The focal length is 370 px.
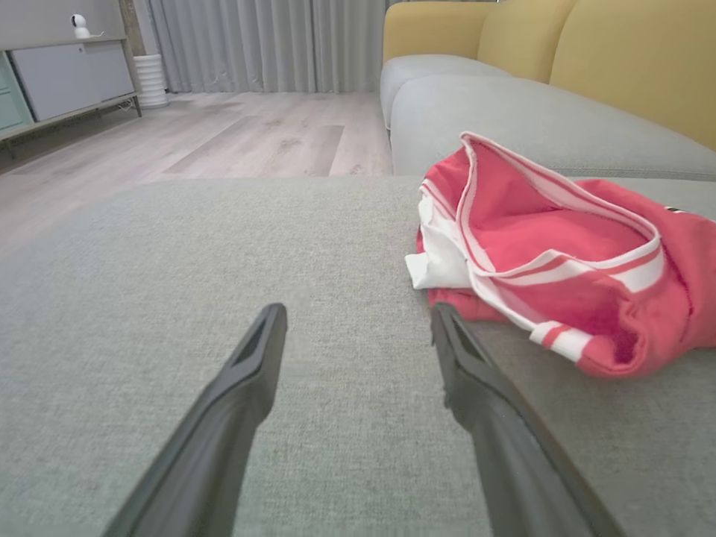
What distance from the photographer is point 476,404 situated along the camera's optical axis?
77mm

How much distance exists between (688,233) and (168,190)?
452mm

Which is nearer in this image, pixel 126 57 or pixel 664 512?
pixel 664 512

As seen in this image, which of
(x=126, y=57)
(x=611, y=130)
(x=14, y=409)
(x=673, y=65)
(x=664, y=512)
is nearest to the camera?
(x=664, y=512)

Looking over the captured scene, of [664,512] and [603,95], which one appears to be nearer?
[664,512]

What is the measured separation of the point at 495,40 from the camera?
2.082m

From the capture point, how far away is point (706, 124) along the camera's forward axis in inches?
28.59

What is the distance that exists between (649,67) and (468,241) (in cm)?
106.4

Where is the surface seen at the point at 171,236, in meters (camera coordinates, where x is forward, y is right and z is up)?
(0.305, -0.155, 0.027)

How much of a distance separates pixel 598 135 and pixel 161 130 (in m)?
2.337

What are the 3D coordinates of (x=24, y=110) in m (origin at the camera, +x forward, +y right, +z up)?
(1.675, -1.567, 0.746)

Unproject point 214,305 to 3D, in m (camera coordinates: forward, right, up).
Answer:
(0.223, -0.088, -0.023)

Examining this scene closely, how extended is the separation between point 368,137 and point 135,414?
204.2cm

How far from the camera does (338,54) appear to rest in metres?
3.278

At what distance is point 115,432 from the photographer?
0.518 feet

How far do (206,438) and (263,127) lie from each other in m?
2.437

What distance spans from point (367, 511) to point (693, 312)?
168 millimetres

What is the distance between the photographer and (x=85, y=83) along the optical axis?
2035 millimetres

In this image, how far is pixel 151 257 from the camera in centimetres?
27.5

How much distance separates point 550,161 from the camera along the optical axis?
593 mm

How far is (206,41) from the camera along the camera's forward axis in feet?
10.740

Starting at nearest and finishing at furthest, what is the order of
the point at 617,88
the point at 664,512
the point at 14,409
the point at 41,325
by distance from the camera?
the point at 664,512 → the point at 14,409 → the point at 41,325 → the point at 617,88
